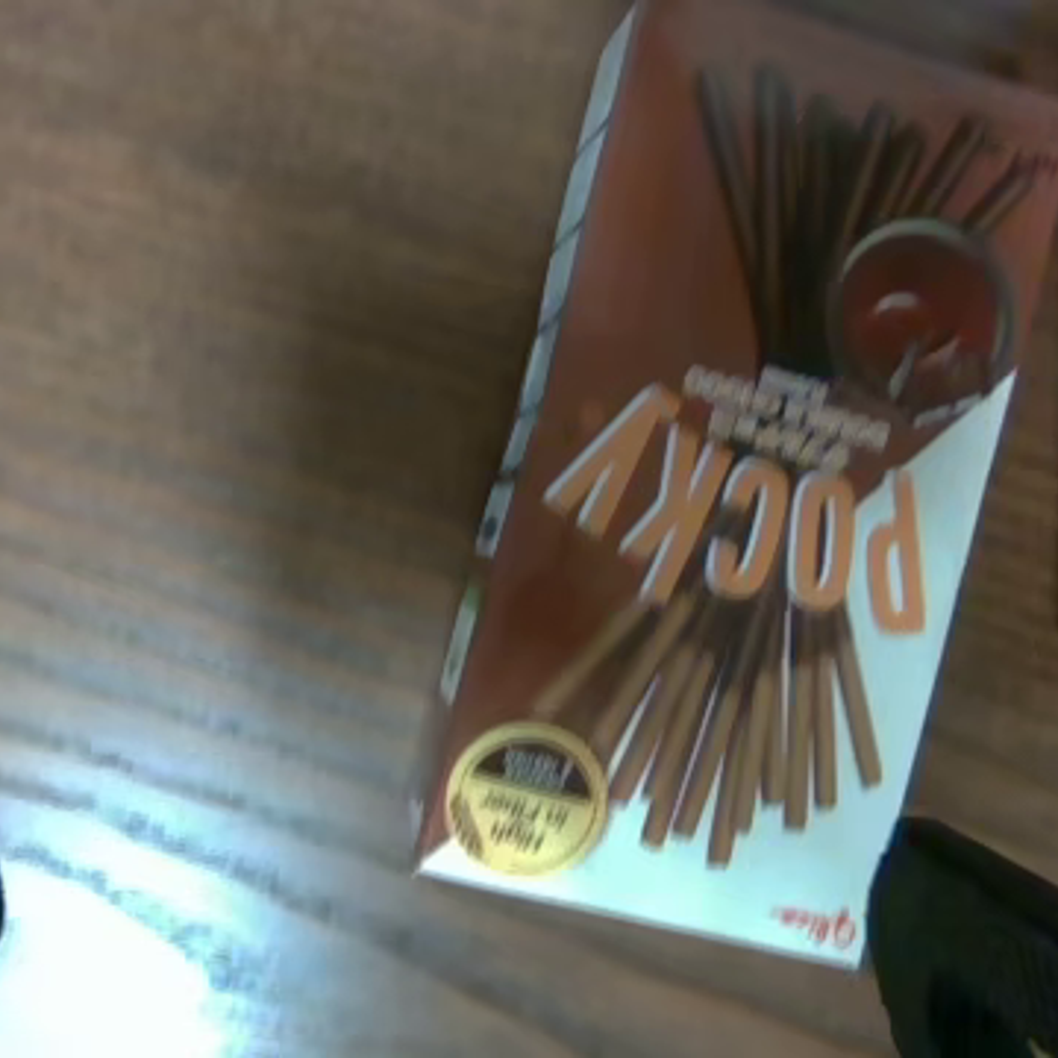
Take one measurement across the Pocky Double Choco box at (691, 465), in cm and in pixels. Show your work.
Physical size ≈ 7.7 cm
Edges: (518, 422), (968, 535)
Apparent size = √((968 − 518)² + (535 − 422)²) = 464 px
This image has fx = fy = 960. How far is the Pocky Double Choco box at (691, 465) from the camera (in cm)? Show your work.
Depth = focal length × physical size / apparent size = 960 × 7.7 / 464 = 15.9 cm
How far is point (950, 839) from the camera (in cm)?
8.6
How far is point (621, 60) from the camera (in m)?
0.15
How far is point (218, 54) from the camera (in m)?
0.17
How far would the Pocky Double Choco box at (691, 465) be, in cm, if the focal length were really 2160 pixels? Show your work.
Depth = focal length × physical size / apparent size = 2160 × 7.7 / 464 = 35.8 cm
